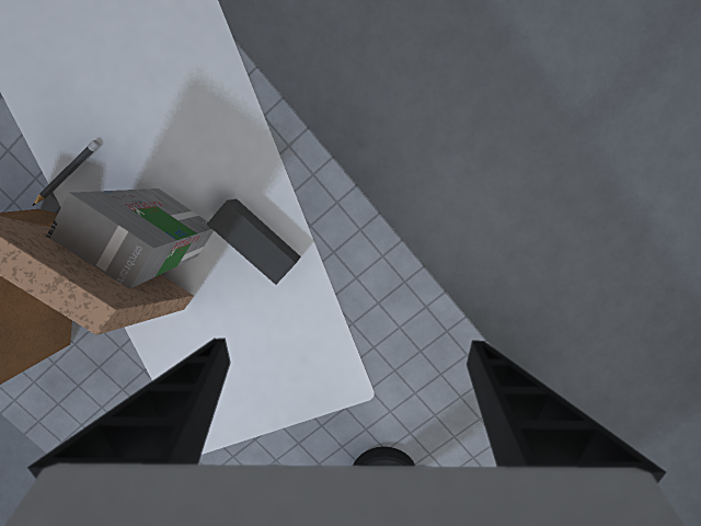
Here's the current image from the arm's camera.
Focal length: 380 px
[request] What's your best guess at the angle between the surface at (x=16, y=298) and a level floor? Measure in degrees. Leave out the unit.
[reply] 90
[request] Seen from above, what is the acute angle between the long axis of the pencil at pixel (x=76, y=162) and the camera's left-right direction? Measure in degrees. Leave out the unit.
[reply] 39
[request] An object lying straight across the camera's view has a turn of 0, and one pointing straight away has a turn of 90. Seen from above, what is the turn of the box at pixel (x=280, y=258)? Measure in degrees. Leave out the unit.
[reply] 43
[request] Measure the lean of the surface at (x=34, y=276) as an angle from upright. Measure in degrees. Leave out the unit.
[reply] 72
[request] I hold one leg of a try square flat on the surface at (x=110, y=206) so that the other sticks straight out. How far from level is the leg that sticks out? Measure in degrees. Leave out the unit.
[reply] 0
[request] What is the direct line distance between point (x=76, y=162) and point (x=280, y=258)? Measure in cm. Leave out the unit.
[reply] 25.2
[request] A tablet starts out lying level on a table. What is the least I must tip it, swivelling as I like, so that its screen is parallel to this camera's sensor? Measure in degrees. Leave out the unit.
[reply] 12
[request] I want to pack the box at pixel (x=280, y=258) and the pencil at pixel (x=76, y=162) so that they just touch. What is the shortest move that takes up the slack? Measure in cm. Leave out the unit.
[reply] 14.9
